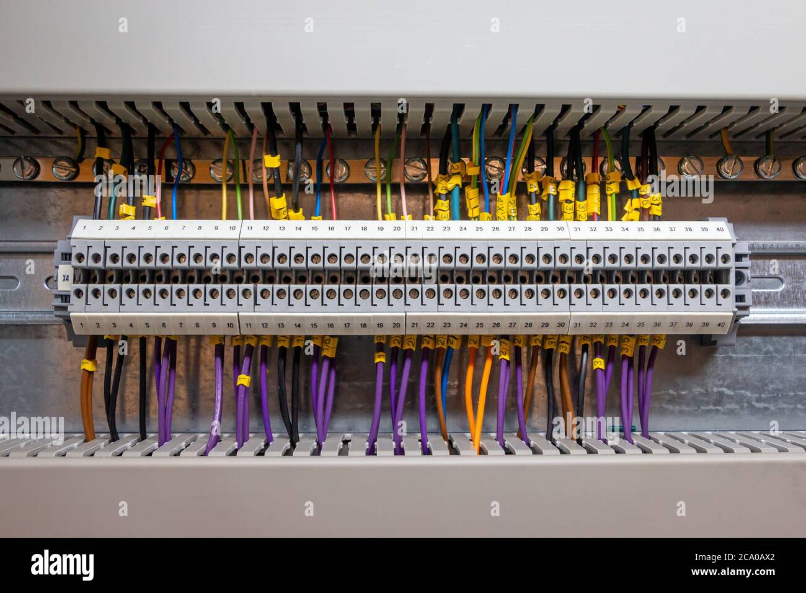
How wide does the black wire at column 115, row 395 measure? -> Around 3 millimeters, I'd say.
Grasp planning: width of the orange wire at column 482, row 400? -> Probably around 3 millimeters.
